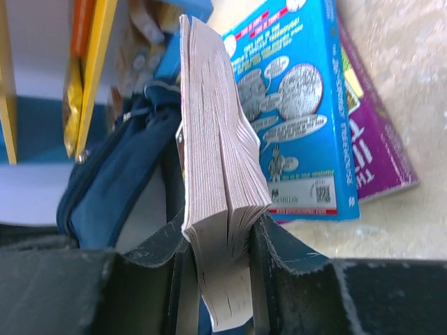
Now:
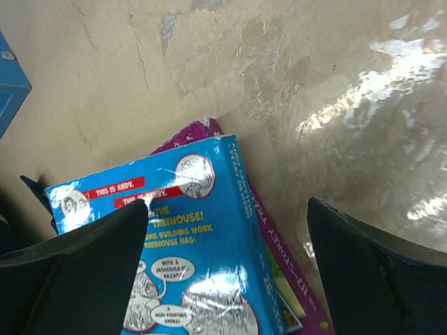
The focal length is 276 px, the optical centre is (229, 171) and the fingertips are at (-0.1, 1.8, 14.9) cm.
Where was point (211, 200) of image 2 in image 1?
[305, 7]
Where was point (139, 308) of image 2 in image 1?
[253, 104]
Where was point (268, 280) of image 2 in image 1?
[337, 64]
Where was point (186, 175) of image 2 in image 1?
out of view
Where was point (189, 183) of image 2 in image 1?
[293, 1]
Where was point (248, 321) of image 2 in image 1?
[317, 85]
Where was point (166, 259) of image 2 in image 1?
[273, 61]
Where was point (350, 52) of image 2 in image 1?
out of view
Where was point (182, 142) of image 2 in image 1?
out of view
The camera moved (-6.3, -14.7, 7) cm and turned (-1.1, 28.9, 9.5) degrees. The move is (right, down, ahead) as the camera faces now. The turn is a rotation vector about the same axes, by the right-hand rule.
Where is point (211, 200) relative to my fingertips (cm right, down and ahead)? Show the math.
In image 1: (305, 7)
Lens distortion: small
Without the rotation = (305, 7) rotated by (1.1, -28.9, -9.5) degrees = (134, -2)
Shift in y = -2 − 200 = -202 px
Pixels from centre = -2 − 171 = -173 px
Depth = (focal length × move down − pixels from centre × move ahead) ÷ shift = (276 × (-14.7) − (-173) × 7) ÷ (-202) = (-4057.2 − (-1211)) ÷ (-202) = -2846.2 ÷ (-202) = 14.1 cm
Right of the camera = (x − centre x) × depth ÷ focal length = (211 − 229) × 14.1 ÷ 276 = -0.9 cm
Down from the camera = (y − centre y) × depth ÷ focal length = (200 − 171) × 14.1 ÷ 276 = 1.5 cm
From the fingertips = (right, down, depth) − fingertips = (-0.9, 1.5, 14.1) − (-0.1, 1.8, 14.9) = (-0.8, -0.3, -0.8) cm
If I closed now, would that point be between the fingertips? yes
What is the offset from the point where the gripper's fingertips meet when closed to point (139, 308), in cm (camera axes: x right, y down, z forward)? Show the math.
In image 1: (253, 104)
Lens distortion: small
Without the rotation = (253, 104) rotated by (1.1, -28.9, -9.5) degrees = (93, 100)
Shift in y = 100 − 308 = -208 px
Pixels from centre = 100 − 171 = -71 px
Depth = (focal length × move down − pixels from centre × move ahead) ÷ shift = (276 × (-14.7) − (-71) × 7) ÷ (-208) = (-4057.2 − (-497)) ÷ (-208) = -3560.2 ÷ (-208) = 17.1 cm
Right of the camera = (x − centre x) × depth ÷ focal length = (139 − 229) × 17.1 ÷ 276 = -5.6 cm
Down from the camera = (y − centre y) × depth ÷ focal length = (308 − 171) × 17.1 ÷ 276 = 8.5 cm
From the fingertips = (right, down, depth) − fingertips = (-5.6, 8.5, 17.1) − (-0.1, 1.8, 14.9) = (-5.5, 6.7, 2.2) cm
If I closed now, would that point be between the fingertips? no
